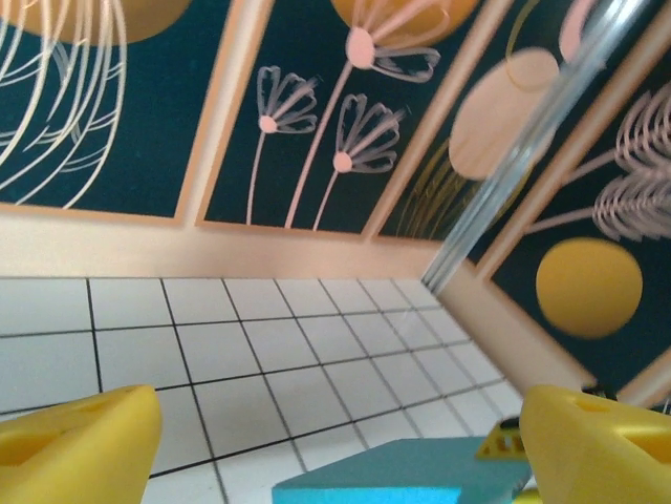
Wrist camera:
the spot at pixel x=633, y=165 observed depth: 70.6 centimeters
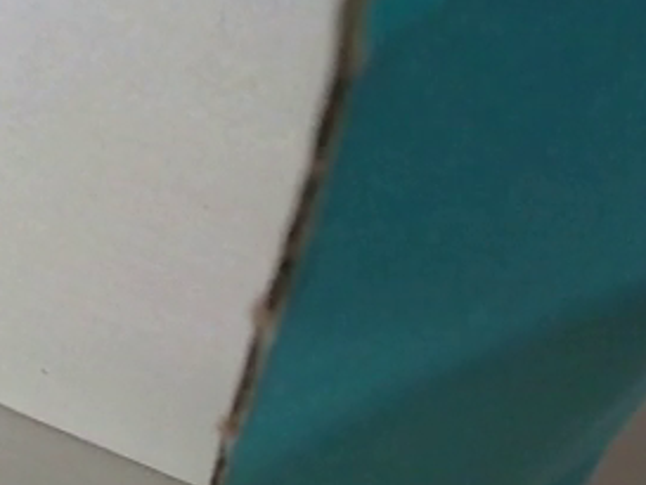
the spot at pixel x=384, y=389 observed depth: 6.7 centimeters
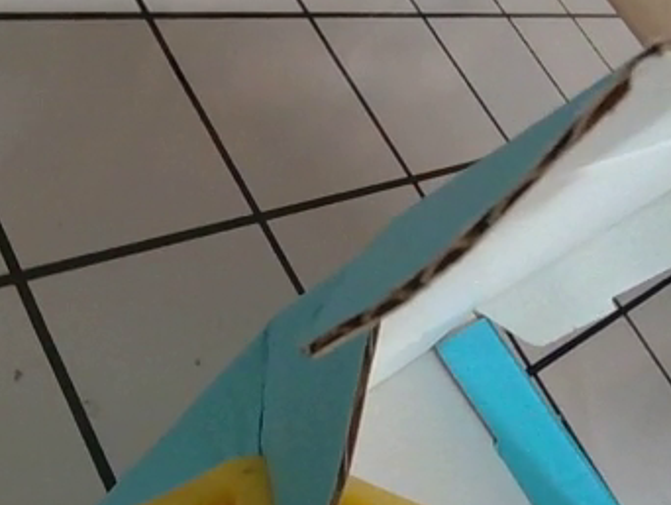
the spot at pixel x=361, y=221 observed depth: 33.0 centimeters
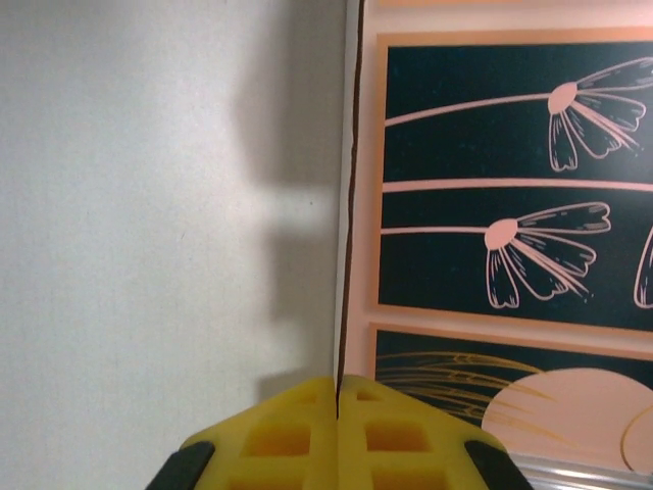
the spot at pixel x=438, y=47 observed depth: 37.6 centimeters
